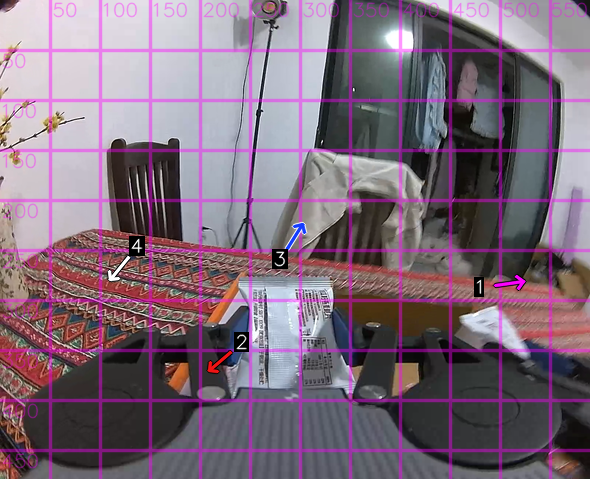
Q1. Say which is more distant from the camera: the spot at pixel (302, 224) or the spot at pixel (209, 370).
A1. spot at pixel (302, 224)

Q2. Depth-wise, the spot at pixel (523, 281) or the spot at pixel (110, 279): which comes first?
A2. spot at pixel (110, 279)

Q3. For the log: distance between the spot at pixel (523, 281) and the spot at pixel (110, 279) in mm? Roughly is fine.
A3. 2933

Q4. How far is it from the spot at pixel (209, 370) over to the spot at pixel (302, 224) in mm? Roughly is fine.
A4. 1011

